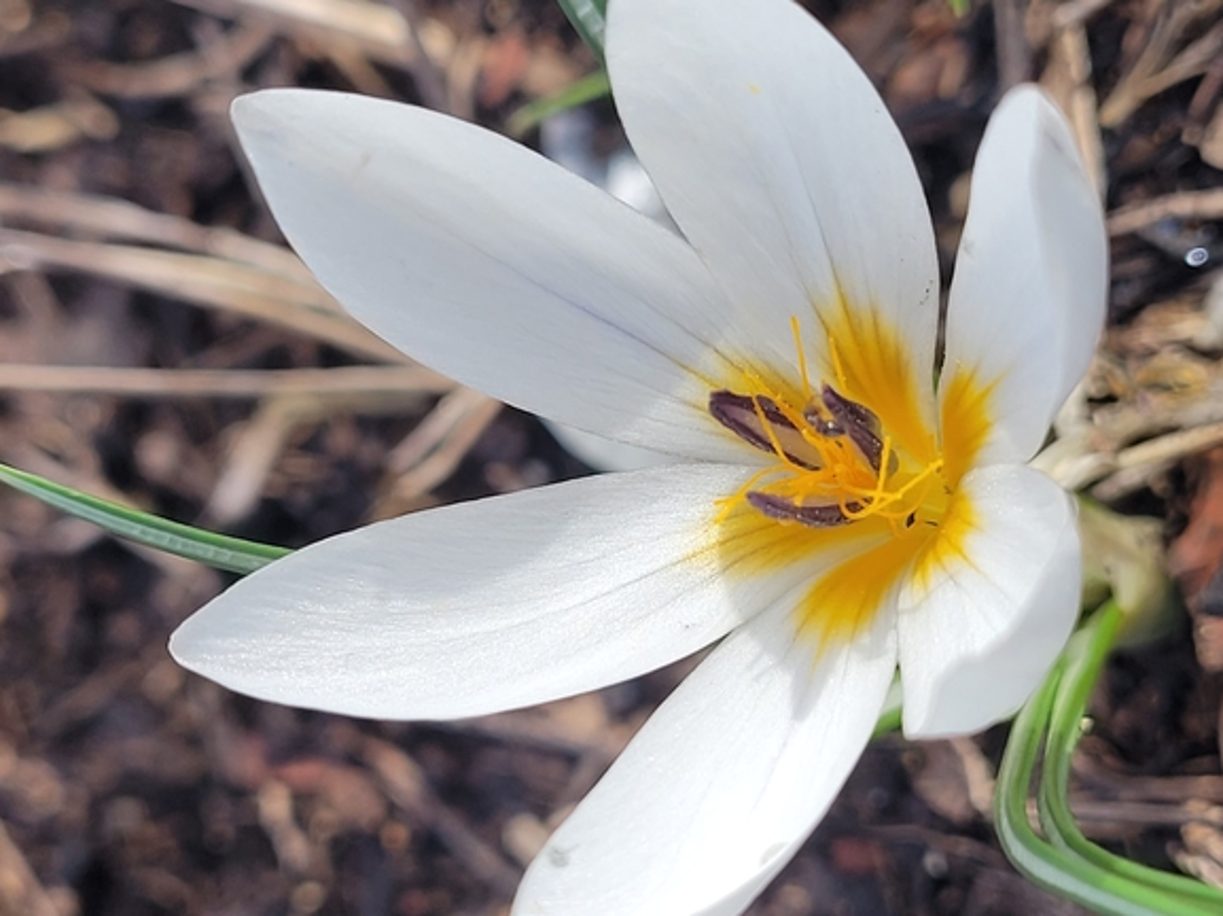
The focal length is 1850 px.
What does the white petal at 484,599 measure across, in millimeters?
11 millimeters
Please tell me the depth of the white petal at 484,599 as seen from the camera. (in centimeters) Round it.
10 centimeters
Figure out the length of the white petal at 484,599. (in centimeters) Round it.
3 centimeters
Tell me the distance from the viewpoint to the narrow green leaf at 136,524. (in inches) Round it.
4 inches
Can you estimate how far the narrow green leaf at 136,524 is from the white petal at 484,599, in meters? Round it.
0.02 meters
